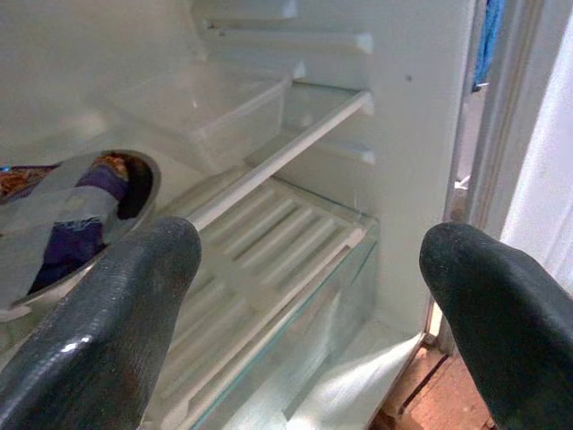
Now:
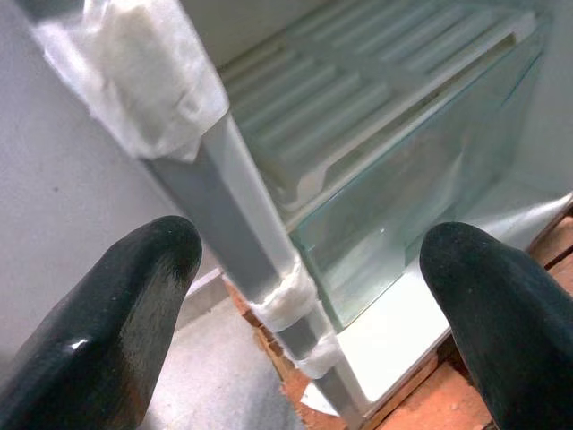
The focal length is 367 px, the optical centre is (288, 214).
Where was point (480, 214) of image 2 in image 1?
[352, 357]
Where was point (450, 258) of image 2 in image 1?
on the gripper
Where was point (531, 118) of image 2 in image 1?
[381, 277]
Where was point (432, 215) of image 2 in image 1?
[308, 370]
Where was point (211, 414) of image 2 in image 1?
out of view
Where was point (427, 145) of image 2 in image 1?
[288, 335]
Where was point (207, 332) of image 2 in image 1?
out of view
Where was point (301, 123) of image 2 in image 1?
[169, 347]
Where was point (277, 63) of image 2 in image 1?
hidden
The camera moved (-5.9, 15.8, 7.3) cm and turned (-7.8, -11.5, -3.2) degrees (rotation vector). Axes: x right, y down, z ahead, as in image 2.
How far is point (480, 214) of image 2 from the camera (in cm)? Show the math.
Same point in image 1: (352, 357)
Lens distortion: small
Corrected for the turn = (352, 357) rotated by (7.8, 11.5, 3.2) degrees = (420, 313)
Disparity in y = 313 - 214 = 99 px
Pixels from centre = 313 - 214 = 99 px
Depth = (focal length × move down - pixels from centre × move ahead) / disparity = (367 × 15.8 - 99 × 7.3) / 99 = (5798.6 - 722.7) / 99 = 5075.9 / 99 = 51.3 cm
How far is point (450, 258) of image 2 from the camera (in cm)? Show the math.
Same point in image 1: it moves with the camera, so can't triangulate
Estimated depth ≈ 8.6 cm
